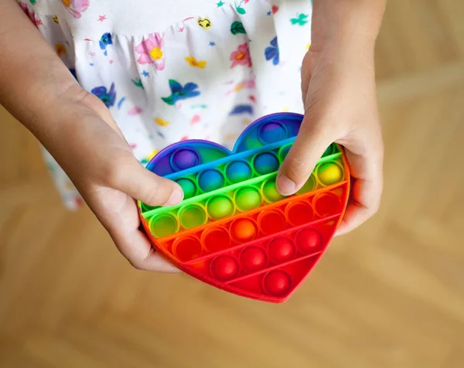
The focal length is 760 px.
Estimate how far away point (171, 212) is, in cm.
45.9
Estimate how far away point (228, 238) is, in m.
0.461
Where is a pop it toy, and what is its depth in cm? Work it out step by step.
Position in the image: (247, 210)
Edge pixels: (143, 223), (347, 199)
Size in the image = sqrt((347 - 143)**2 + (223 - 199)**2) = 205 px
Real size ~ 12.6 cm
Distance from the camera = focal length * real size / size in the image = 760 * 12.6 / 205 = 46.7 cm
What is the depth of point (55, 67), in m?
0.447
